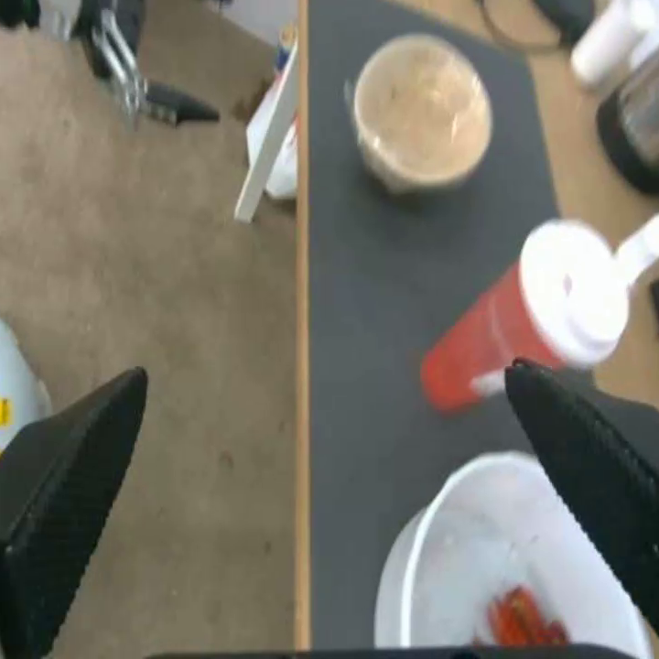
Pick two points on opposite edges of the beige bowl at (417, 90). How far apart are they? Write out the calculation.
Physical size ≈ 17.2 cm
Endpoints: (409, 35), (433, 188)
Size in pixels = √((433 − 409)² + (188 − 35)²) = 155 px
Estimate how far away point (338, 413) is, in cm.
45.3
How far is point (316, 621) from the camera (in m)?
0.39
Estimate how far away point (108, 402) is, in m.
0.10
